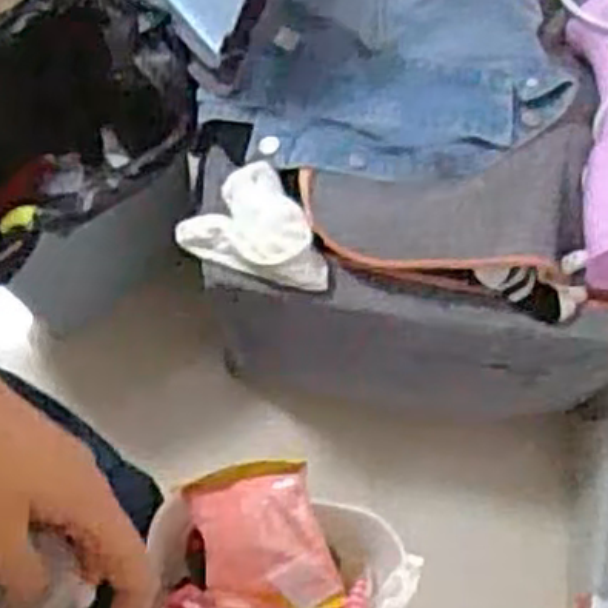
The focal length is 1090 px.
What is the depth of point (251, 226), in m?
0.894
